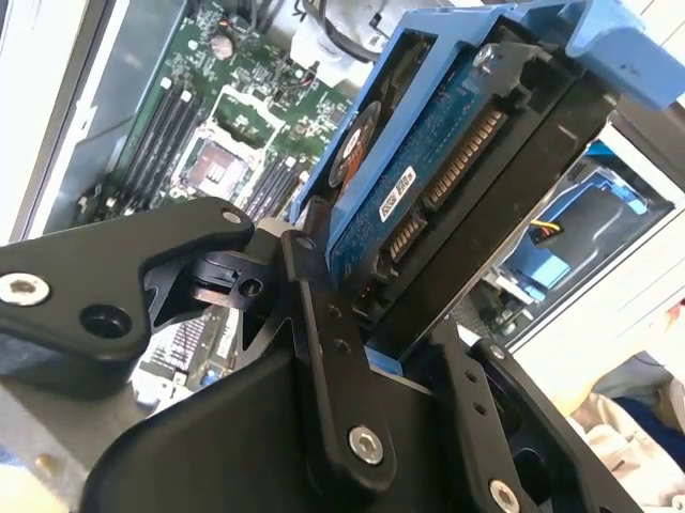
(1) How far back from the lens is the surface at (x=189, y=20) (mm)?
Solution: 383 millimeters
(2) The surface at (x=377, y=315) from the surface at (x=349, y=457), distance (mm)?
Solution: 49 millimeters
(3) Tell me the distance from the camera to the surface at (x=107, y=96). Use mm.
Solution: 326 millimeters
